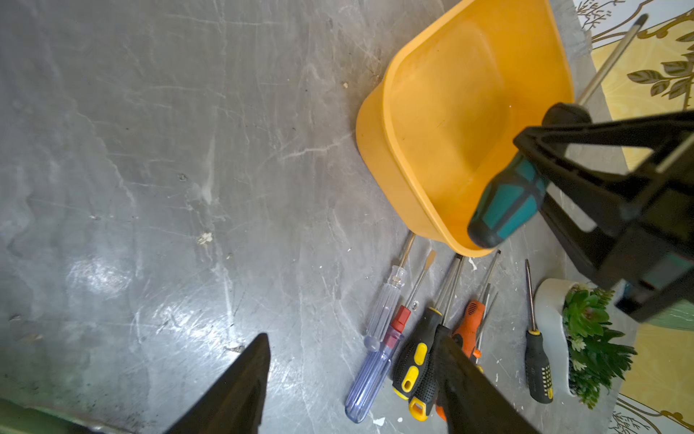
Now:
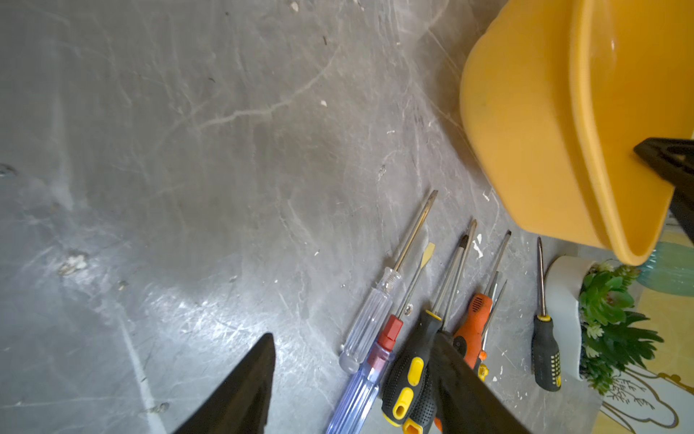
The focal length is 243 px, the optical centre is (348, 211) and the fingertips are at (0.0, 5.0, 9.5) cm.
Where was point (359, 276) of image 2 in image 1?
[378, 272]
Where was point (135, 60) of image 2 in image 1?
[254, 117]
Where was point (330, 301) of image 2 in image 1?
[356, 288]
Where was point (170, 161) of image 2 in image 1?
[266, 178]
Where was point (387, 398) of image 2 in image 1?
[398, 375]
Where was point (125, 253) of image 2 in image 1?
[233, 234]
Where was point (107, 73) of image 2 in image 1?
[239, 124]
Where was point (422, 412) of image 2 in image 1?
[425, 390]
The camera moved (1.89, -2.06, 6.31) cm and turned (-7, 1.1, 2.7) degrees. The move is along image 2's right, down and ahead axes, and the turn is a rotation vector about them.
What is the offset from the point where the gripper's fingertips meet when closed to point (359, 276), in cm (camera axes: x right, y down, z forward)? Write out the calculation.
In image 1: (378, 272)
Lens distortion: small
With the camera's turn undone = (378, 272) rotated by (7, -1.1, -2.7) degrees = (375, 240)
Parallax in y = 240 − 276 = -36 px
Pixels from centre = 240 − 211 = 29 px
Depth = (focal length × move down − pixels from centre × move ahead) / parallax = (243 × (-2.06) − 29 × 6.31) / (-36) = (-500.58 − 182.99) / (-36) = -683.57 / (-36) = 19.0 cm
Right of the camera ≈ 0.8 cm
Down from the camera ≈ 4.8 cm
Offset = (right, down, depth) − fingertips = (0.8, 4.8, 19.0) − (0.0, 5.0, 9.5) = (0.8, -0.2, 9.5) cm
Would the fingertips close on that exact spot? no
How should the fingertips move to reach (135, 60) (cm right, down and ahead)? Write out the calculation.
In image 1: (254, 117)
Lens distortion: small
With the camera's turn undone = (254, 117) rotated by (7, -1.1, -2.7) degrees = (238, 85)
Parallax in x = 238 − 135 = 103 px
Pixels from centre = 238 − 348 = -110 px
Depth = (focal length × move right − pixels from centre × move ahead) / parallax = (243 × 1.89 − (-110) × 6.31) / 103 = (459.27 − (-694.1)) / 103 = 1153.37 / 103 = 11.2 cm
Right of the camera ≈ -9.9 cm
Down from the camera ≈ -6.5 cm
Offset = (right, down, depth) − fingertips = (-9.9, -6.5, 11.2) − (0.0, 5.0, 9.5) = (-9.9, -11.5, 1.7) cm
Would the fingertips close on that exact spot? no
